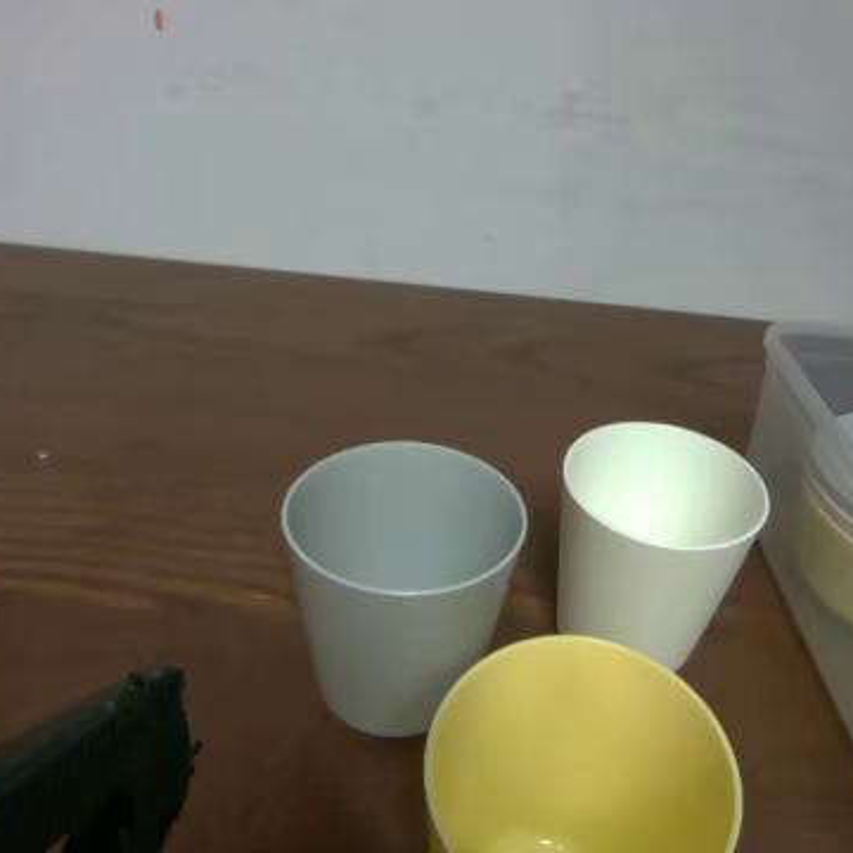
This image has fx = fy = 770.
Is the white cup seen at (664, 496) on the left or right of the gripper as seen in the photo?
right
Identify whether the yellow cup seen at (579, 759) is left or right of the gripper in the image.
right
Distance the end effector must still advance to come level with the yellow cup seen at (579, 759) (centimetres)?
9
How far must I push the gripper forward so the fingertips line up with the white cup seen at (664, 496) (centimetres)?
21
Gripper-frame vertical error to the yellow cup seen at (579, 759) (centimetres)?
down 11
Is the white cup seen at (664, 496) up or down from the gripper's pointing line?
down
